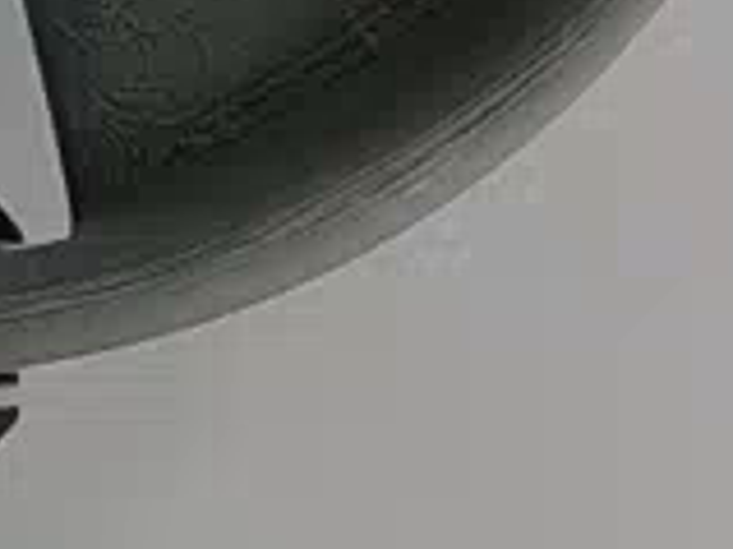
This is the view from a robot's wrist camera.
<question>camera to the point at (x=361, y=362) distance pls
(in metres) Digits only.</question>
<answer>0.379</answer>
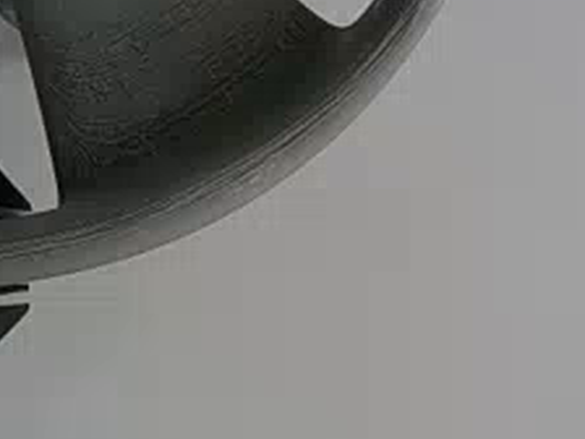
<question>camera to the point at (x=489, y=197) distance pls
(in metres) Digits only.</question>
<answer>0.398</answer>
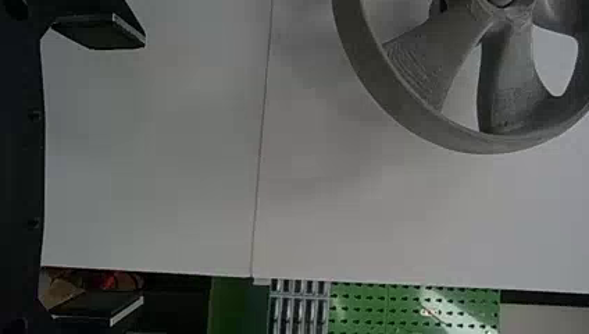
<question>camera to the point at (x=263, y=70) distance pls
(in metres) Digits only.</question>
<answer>0.347</answer>
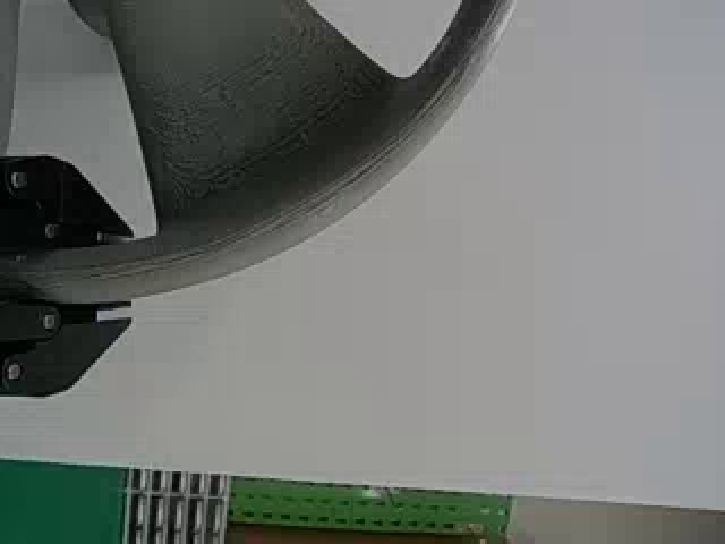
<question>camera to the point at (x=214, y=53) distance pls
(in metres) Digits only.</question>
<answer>0.138</answer>
